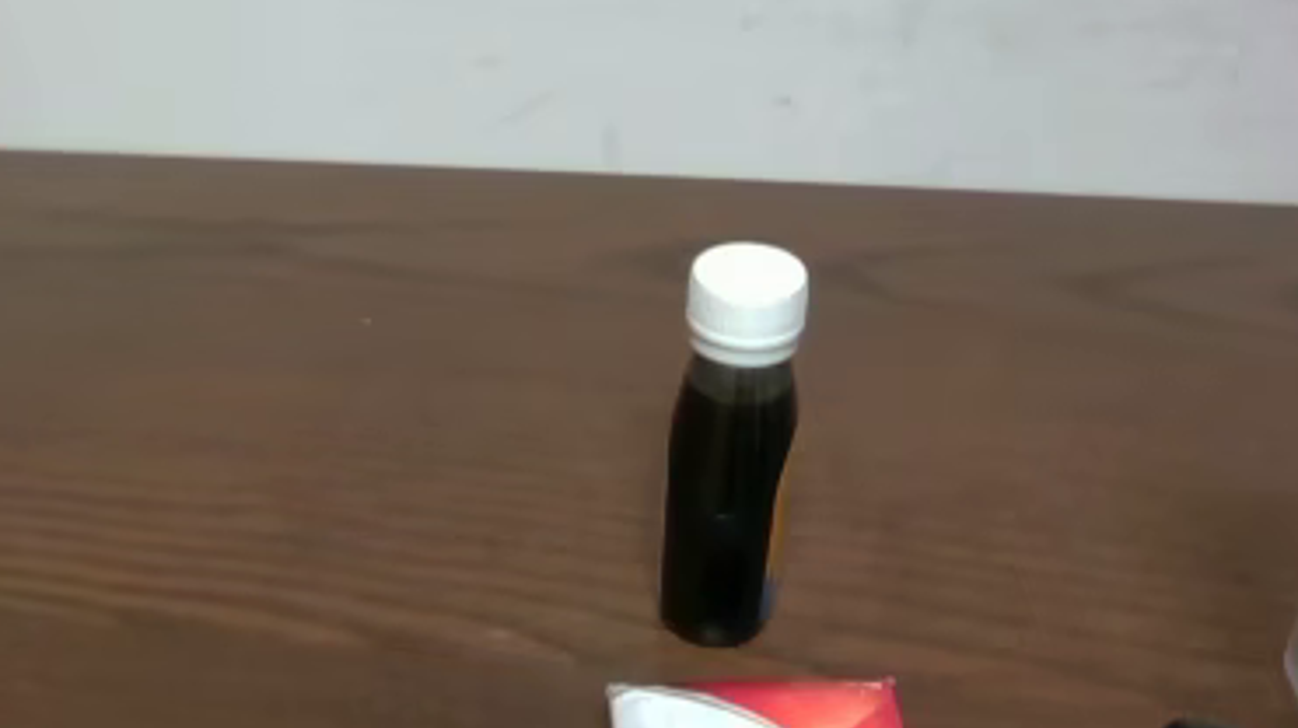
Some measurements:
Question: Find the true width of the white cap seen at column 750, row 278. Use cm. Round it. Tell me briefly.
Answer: roughly 3 centimetres

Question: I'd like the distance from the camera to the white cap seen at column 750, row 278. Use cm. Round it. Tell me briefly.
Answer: Approximately 28 centimetres.

